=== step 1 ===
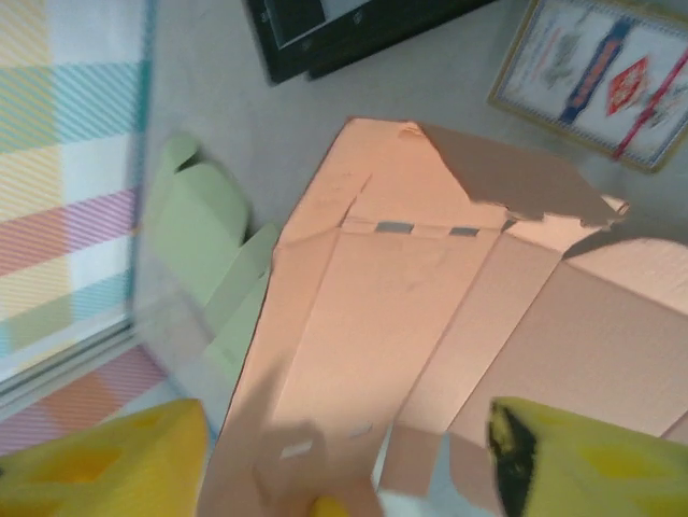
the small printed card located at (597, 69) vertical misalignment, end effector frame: Up by 7 centimetres
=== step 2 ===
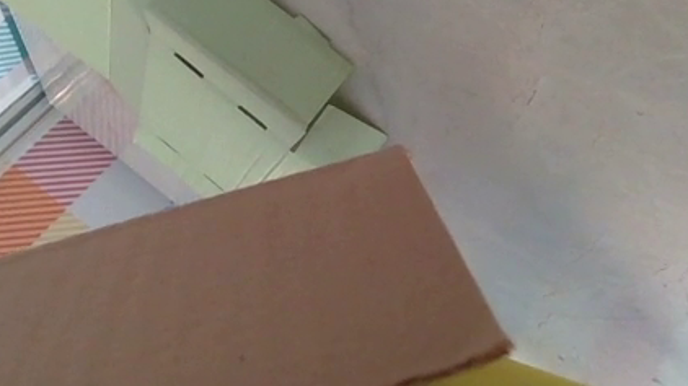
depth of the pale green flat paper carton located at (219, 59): 31 centimetres
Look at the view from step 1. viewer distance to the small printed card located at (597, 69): 19 centimetres
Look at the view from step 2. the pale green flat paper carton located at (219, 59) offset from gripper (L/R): Left by 4 centimetres
